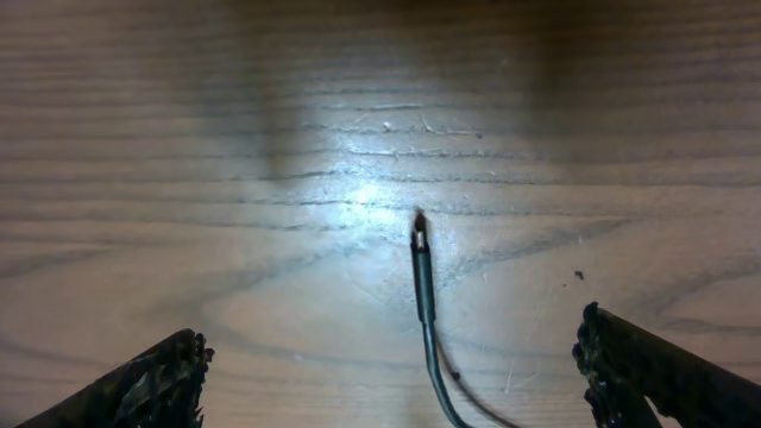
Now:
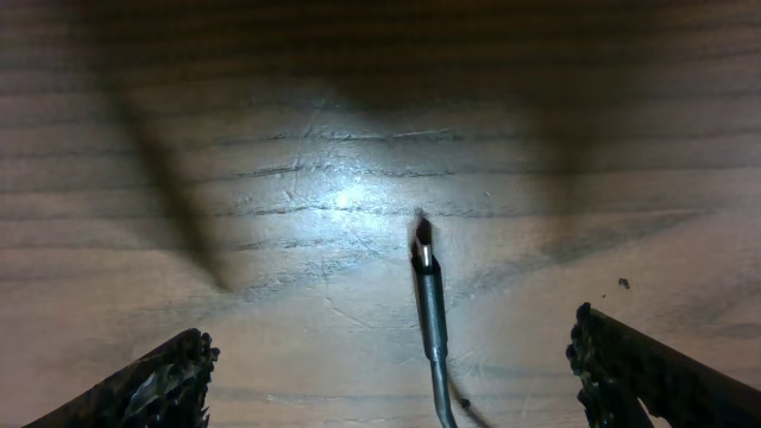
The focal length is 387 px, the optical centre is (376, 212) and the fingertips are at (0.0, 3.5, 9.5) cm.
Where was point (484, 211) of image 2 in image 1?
[465, 209]
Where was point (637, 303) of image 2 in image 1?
[592, 294]
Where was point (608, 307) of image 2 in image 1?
[569, 295]
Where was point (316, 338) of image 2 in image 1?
[337, 306]
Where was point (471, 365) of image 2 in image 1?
[460, 340]
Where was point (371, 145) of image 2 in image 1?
[383, 158]
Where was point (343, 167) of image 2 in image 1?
[363, 172]
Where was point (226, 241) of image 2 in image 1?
[277, 224]
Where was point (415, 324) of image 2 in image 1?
[413, 299]
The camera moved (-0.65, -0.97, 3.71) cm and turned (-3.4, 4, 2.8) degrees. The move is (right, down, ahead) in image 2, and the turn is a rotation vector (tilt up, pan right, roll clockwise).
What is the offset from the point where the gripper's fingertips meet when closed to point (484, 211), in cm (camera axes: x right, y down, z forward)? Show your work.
Match in image 1: (465, 209)
Lens distortion: small
With the camera's turn undone = (465, 209) rotated by (3.4, -4, -2.8) degrees = (436, 183)
Parallax in x = 436 - 484 = -48 px
Pixels from centre = 436 - 376 = 60 px
Depth = (focal length × move right - pixels from centre × move ahead) / parallax = (387 × (-0.65) - 60 × 3.71) / (-48) = (-251.55 - 222.6) / (-48) = -474.15 / (-48) = 9.9 cm
Right of the camera = (x - centre x) × depth / focal length = (484 - 376) × 9.9 / 387 = 2.8 cm
Down from the camera = (y - centre y) × depth / focal length = (211 - 212) × 9.9 / 387 = 0.0 cm
From the fingertips = (right, down, depth) - fingertips = (2.8, 0.0, 9.9) - (0.0, 3.5, 9.5) = (2.8, -3.5, 0.4) cm
Between the fingers? no
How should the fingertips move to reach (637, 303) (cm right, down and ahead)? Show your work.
Match in image 1: (592, 294)
Lens distortion: small
With the camera's turn undone = (592, 294) rotated by (3.4, -4, -2.8) degrees = (559, 258)
Parallax in x = 559 - 637 = -78 px
Pixels from centre = 559 - 376 = 183 px
Depth = (focal length × move right - pixels from centre × move ahead) / parallax = (387 × (-0.65) - 183 × 3.71) / (-78) = (-251.55 - 678.93) / (-78) = -930.48 / (-78) = 11.9 cm
Right of the camera = (x - centre x) × depth / focal length = (637 - 376) × 11.9 / 387 = 8.0 cm
Down from the camera = (y - centre y) × depth / focal length = (303 - 212) × 11.9 / 387 = 2.8 cm
From the fingertips = (right, down, depth) - fingertips = (8.0, 2.8, 11.9) - (0.0, 3.5, 9.5) = (8.0, -0.7, 2.4) cm
Between the fingers? no
